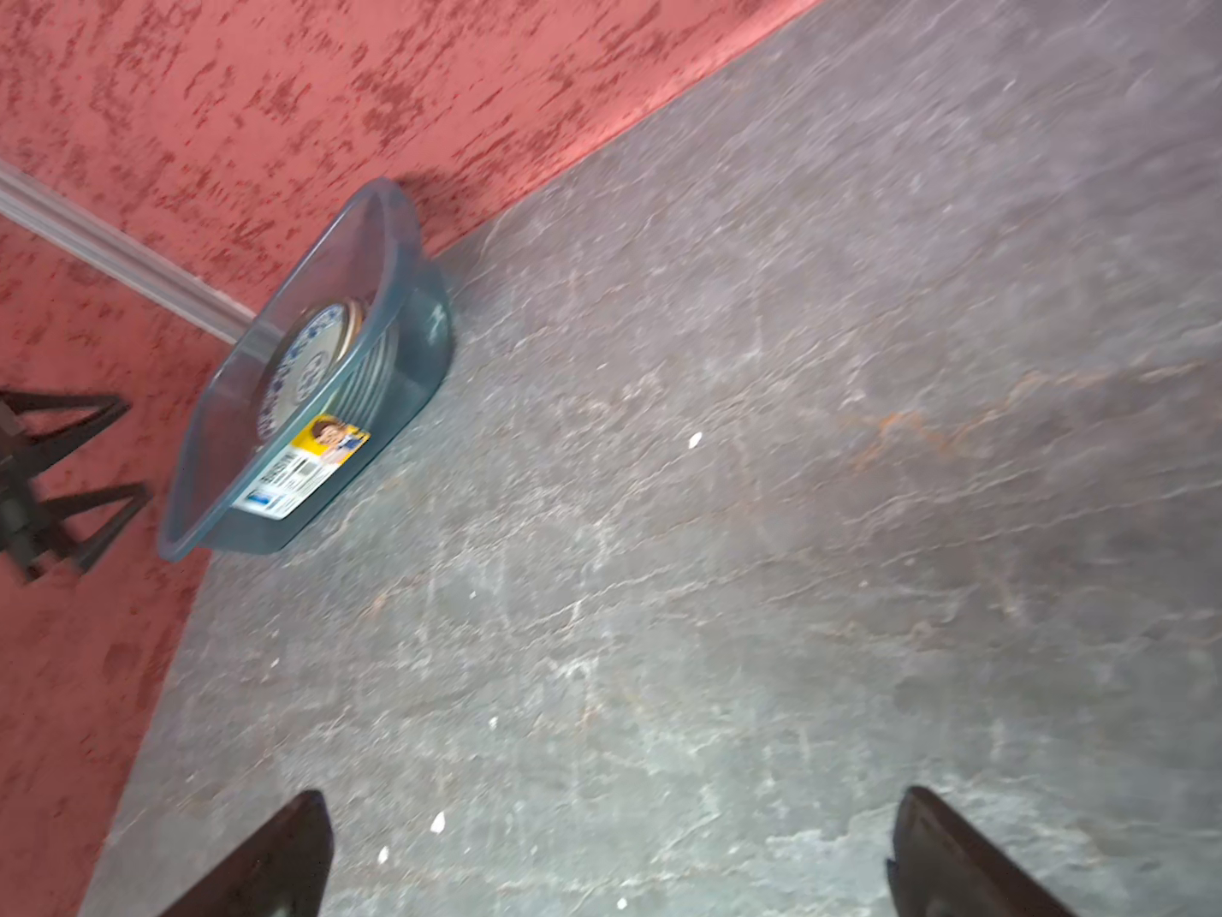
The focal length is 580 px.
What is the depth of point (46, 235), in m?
0.652
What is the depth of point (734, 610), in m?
0.256
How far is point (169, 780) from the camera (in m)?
0.541
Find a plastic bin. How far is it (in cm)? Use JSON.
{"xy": [329, 276], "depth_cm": 58.6}
